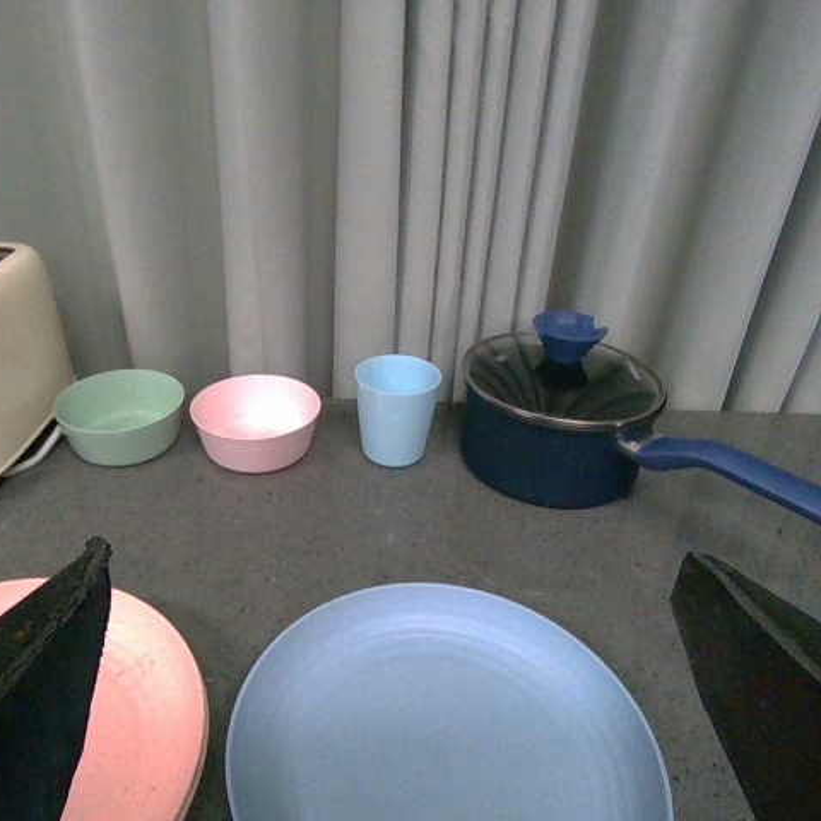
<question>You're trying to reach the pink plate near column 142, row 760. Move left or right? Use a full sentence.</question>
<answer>Horizontally, the pink plate near column 142, row 760 is offset from the gripper to the left.</answer>
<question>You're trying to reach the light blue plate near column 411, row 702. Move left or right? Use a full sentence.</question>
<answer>Horizontally, the light blue plate near column 411, row 702 is offset from the gripper to the right.</answer>
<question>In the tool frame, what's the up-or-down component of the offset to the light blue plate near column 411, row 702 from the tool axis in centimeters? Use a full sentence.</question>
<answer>In the wrist view, the vertical jog that puts the tool tip in line with the light blue plate near column 411, row 702 is 27.6 cm down.</answer>
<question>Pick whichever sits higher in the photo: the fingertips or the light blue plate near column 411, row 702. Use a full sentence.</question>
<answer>The fingertips are higher in the photo.</answer>
